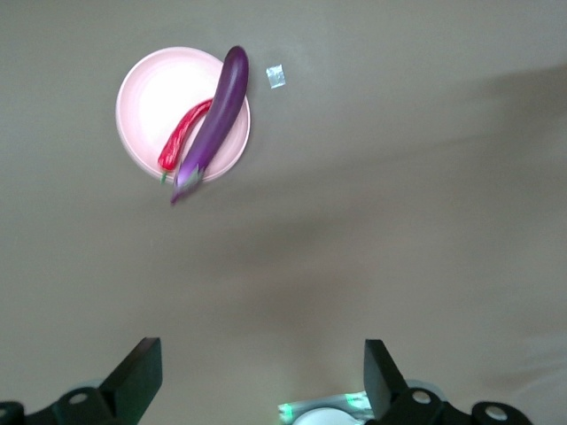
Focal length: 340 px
In the camera picture, the vertical way to aim at the long glossy purple eggplant is up.
Compared with the jaws, the long glossy purple eggplant is off to the left.
In gripper coordinates, the vertical delta from the gripper's pointing axis to the thin red chili pepper is 15.5 cm up.
Looking down the gripper's axis, the fingertips are behind the long glossy purple eggplant by 34.5 cm.
For the fingers to line up with the thin red chili pepper, the hand should shift 14.9 cm left.
The axial distance from the jaws to the thin red chili pepper is 37.1 cm.
